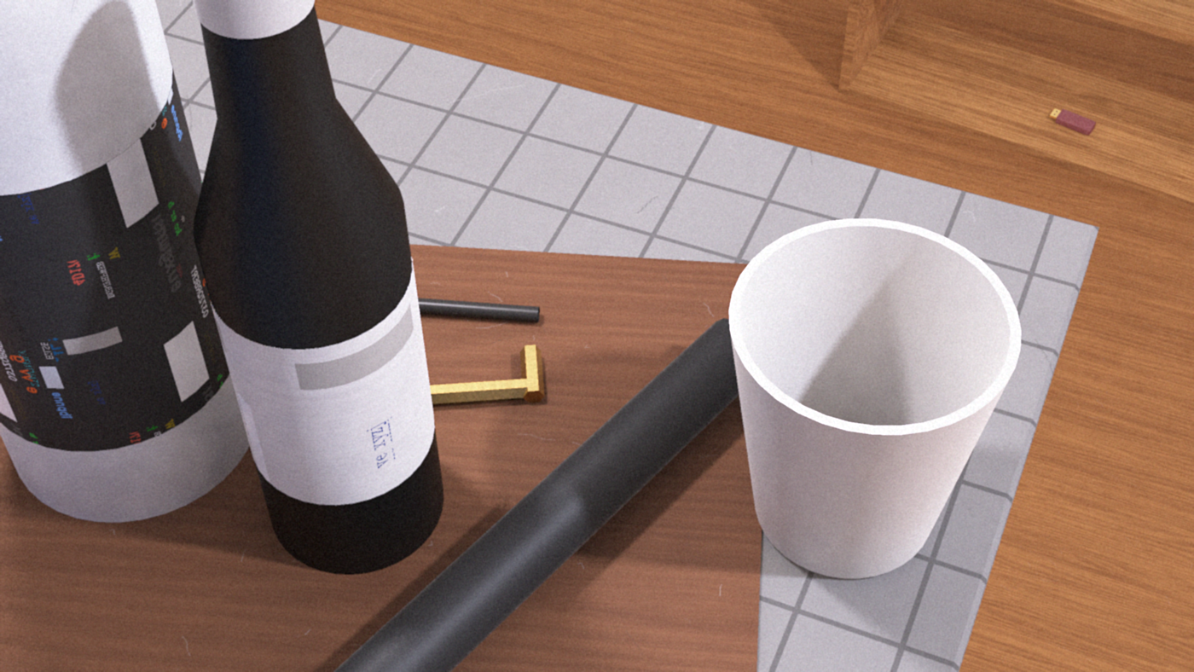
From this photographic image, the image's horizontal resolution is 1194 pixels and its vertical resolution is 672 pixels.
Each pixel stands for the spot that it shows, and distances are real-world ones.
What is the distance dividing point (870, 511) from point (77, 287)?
248 mm

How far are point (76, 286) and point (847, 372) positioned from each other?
25.4 cm

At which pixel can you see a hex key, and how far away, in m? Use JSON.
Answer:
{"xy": [500, 388], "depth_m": 0.606}

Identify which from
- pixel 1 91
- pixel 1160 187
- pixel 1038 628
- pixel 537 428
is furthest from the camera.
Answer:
pixel 1160 187

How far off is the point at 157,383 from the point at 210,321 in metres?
0.03

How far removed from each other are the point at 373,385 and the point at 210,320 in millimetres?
78

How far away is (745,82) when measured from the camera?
80.58 inches

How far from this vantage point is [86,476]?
0.56 meters

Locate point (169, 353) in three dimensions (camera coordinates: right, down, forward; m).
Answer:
(-0.135, 0.006, 0.532)

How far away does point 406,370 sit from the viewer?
50.8 centimetres

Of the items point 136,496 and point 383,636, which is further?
point 136,496

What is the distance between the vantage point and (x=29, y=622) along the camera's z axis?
0.55 meters

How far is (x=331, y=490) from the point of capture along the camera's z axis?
52.7 cm

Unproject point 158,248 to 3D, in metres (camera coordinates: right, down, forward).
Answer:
(-0.132, -0.026, 0.504)

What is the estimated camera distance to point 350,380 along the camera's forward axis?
491 millimetres

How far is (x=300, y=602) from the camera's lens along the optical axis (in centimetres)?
55.6

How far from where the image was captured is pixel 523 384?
60.8 centimetres
